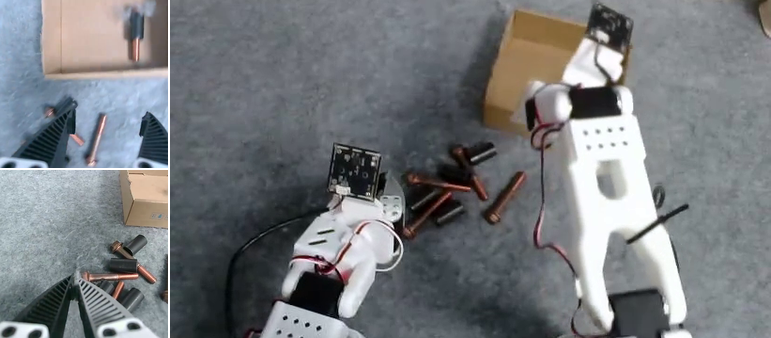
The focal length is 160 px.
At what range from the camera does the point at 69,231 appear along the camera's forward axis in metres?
0.248

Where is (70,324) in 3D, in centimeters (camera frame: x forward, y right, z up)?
(17.5, -1.5, -7.8)

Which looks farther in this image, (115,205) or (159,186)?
(159,186)

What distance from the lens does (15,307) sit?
184 millimetres

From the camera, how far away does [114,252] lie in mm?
224

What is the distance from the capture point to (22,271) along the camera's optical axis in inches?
8.23

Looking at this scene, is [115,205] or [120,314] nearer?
[120,314]

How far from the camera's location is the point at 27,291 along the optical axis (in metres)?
0.194

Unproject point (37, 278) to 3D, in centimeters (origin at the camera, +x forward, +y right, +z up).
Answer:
(20.4, -6.0, -3.1)

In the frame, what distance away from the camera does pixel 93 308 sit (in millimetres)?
90

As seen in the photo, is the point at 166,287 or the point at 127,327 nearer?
the point at 127,327

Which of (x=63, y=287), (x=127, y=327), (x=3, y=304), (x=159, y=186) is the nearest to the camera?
(x=127, y=327)

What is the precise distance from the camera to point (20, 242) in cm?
23.5

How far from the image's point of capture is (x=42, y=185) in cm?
31.2

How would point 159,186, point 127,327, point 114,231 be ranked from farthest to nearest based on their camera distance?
point 159,186, point 114,231, point 127,327

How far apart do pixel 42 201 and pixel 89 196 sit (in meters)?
0.087

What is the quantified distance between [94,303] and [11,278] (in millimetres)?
147

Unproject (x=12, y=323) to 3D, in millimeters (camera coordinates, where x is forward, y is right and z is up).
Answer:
(72, -32, -32)

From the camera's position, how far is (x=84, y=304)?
94mm

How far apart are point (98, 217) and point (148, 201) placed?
82mm

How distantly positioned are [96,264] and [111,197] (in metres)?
0.148

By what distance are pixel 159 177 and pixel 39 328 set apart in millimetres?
371

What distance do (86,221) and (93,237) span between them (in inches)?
1.38
